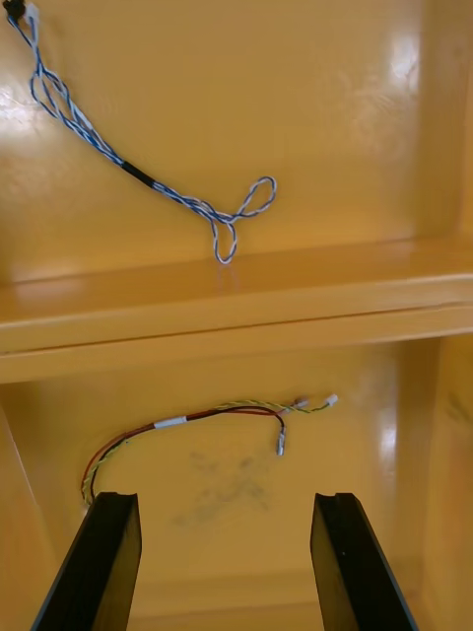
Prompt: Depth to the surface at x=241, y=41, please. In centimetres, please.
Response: 19.6 cm

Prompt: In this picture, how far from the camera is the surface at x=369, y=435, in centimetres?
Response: 27.8 cm

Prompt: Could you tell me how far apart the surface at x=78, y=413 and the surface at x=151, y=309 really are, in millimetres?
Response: 131 mm

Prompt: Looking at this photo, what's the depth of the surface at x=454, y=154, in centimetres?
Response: 21.8 cm

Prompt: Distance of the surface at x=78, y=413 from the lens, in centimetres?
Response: 26.4 cm

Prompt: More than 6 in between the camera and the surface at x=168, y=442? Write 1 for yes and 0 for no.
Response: 1

